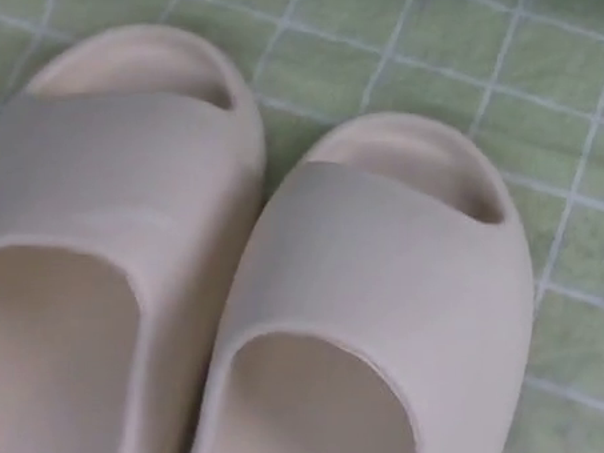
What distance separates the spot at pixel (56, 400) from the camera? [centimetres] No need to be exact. Somewhere near 48 centimetres.
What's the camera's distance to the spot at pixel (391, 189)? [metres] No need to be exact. 0.45 metres.
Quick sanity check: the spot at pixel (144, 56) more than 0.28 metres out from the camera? yes
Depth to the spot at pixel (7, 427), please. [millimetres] Depth: 473 millimetres.
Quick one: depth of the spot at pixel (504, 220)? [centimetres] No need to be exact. Maybe 46 centimetres.
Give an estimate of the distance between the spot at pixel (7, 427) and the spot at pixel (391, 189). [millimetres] Roughly 166 millimetres in a straight line.
